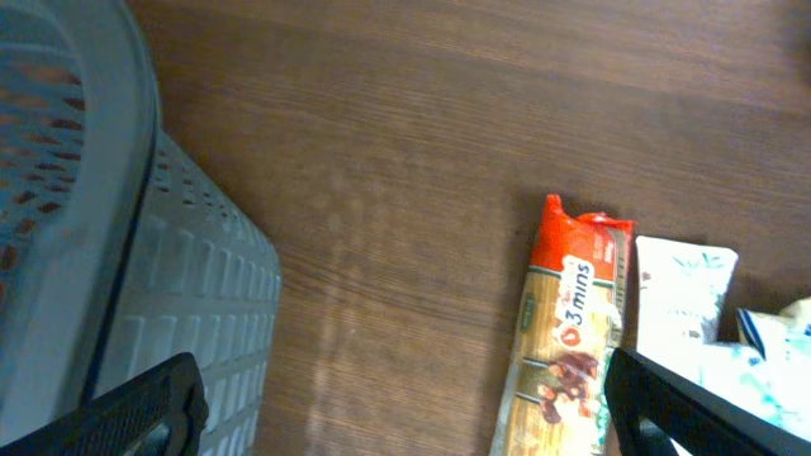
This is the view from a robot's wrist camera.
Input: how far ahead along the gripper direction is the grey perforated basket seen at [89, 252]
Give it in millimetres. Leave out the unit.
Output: 6
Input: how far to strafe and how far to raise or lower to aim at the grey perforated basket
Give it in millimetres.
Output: left by 67 / up by 29
